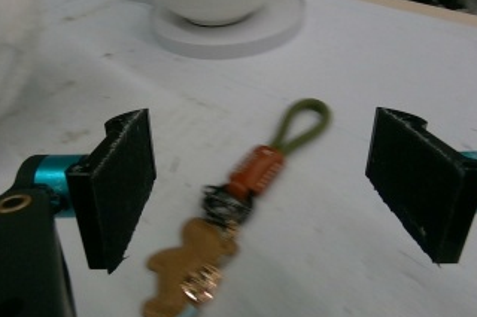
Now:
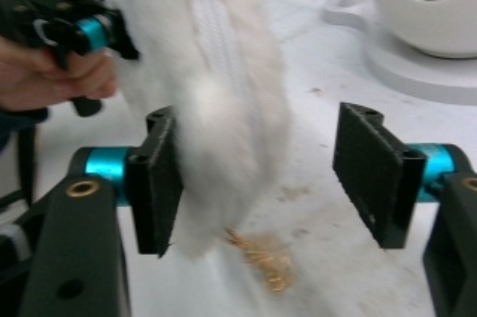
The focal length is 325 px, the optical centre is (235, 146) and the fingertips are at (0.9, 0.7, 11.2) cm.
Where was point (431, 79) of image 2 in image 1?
[196, 41]
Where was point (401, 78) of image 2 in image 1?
[175, 42]
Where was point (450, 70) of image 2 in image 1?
[210, 35]
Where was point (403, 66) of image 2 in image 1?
[176, 33]
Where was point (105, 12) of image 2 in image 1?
out of view
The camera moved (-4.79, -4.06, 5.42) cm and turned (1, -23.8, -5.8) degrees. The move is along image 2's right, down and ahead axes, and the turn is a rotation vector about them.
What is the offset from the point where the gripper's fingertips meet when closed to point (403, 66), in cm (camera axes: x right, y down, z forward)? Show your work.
In image 1: (176, 33)
Lens distortion: small
Without the rotation = (176, 33) rotated by (-1, 23.8, 5.8) degrees = (325, 39)
Disparity in x = 325 - 403 = -78 px
Pixels from centre = 325 - 235 = 90 px
Depth = (focal length * move right - pixels from centre * move ahead) / disparity = (325 * (-4.79) - 90 * 5.42) / (-78) = (-1556.75 - 487.8) / (-78) = -2044.55 / (-78) = 26.2 cm
Right of the camera ~ 13.6 cm
Down from the camera ~ -6.6 cm
From the fingertips = (right, down, depth) - fingertips = (13.6, -6.6, 26.2) - (0.9, 0.7, 11.2) = (12.7, -7.3, 15.0) cm
If I closed now, would that point be between the fingertips? no
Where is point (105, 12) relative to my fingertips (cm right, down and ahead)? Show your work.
In image 1: out of view, so can't triangulate
Depth by eye ~ 18.0 cm
Right of the camera = (x - centre x) * depth / focal length = (105 - 235) * 18.0 / 325 = -7.2 cm
Down from the camera = (y - centre y) * depth / focal length = (12 - 146) * 18.0 / 325 = -7.4 cm
From the fingertips = (right, down, depth) - fingertips = (-7.2, -7.4, 18.0) - (0.9, 0.7, 11.2) = (-8.1, -8.1, 6.8) cm
If I closed now, would that point be between the fingertips? no
